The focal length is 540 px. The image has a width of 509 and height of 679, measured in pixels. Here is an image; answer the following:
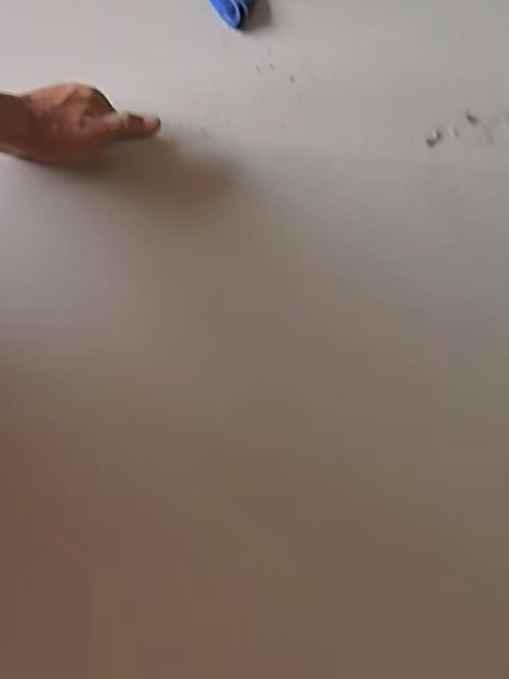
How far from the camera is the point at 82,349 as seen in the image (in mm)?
488

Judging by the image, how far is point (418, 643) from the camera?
1.845 ft

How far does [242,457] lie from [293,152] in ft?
0.928

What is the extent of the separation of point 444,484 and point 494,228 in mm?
260

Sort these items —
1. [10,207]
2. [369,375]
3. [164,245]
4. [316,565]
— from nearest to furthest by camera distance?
[10,207] < [164,245] < [316,565] < [369,375]

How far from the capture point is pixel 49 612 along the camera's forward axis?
45.6 cm

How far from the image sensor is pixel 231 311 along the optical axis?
506 mm

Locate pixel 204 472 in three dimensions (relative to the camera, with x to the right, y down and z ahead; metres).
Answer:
(-0.051, 0.118, 0.520)

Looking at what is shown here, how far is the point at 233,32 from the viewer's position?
48.6 cm

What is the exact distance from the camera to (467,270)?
55.1cm

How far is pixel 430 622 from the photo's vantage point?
57.8 centimetres

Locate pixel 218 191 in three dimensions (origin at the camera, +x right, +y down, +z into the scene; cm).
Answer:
(-3.2, -12.9, 45.1)

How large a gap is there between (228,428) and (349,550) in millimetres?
155

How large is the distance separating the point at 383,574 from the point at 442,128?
16.52 inches

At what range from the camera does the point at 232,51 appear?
0.486 meters

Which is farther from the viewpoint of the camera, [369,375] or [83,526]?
[369,375]

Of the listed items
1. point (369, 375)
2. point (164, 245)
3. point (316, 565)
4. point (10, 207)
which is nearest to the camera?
point (10, 207)

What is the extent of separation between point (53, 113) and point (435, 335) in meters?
0.420

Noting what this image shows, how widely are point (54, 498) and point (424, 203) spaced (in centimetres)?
43.2

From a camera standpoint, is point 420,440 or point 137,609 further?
point 420,440

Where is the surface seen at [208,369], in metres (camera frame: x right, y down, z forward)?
(-0.046, 0.025, 0.517)

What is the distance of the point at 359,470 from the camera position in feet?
1.926
